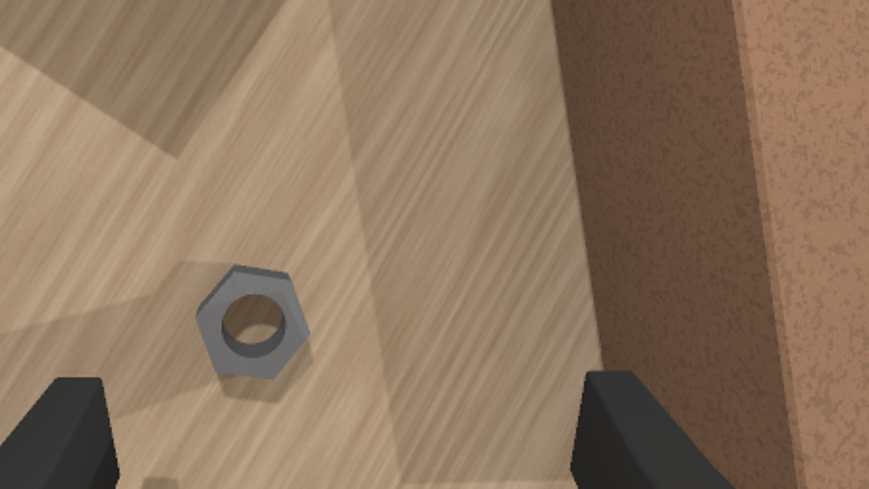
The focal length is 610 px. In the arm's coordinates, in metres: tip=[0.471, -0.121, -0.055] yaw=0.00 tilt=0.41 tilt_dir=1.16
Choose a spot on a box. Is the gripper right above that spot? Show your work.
Box: at (771, 101)
Spot straight below the gripper: (310, 344)
Offset right in the image ≈ 0.063 m
Offset up in the image ≈ 0.045 m
Image right, in the arm's axes = (cos(yaw), sin(yaw)) = (cos(0.00), sin(0.00)) = (1.000, 0.000)
Image up, in the arm's axes = (-sin(yaw), cos(yaw)) = (0.000, 1.000)
Move = offset right * image right + offset up * image up = 0.063 * (1.000, 0.000) + 0.045 * (0.000, 1.000) = (0.063, 0.045) m
Target = tip + move = (0.471, -0.121) + (0.063, 0.045) = (0.534, -0.076) m
Distance to move = sqrt(0.063^2 + 0.045^2) = 0.077 m
Lined up (within 0.02 m)? 0.077 >= 0.02, so no
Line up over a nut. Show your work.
Nut: at (255, 353)
Spot straight below the gripper: (310, 344)
Offset right in the image ≈ -0.012 m
Offset up in the image ≈ 0.001 m
Image right, in the arm's axes = (cos(yaw), sin(yaw)) = (cos(0.00), sin(0.00)) = (1.000, 0.000)
Image up, in the arm's axes = (-sin(yaw), cos(yaw)) = (0.000, 1.000)
Move = offset right * image right + offset up * image up = -0.012 * (1.000, 0.000) + 0.001 * (0.000, 1.000) = (-0.012, 0.001) m
Target = tip + move = (0.471, -0.121) + (-0.012, 0.001) = (0.459, -0.120) m
Distance to move = sqrt((-0.012)^2 + 0.001^2) = 0.012 m
Already lined up (within 0.02 m)? 0.012 < 0.02, so yes
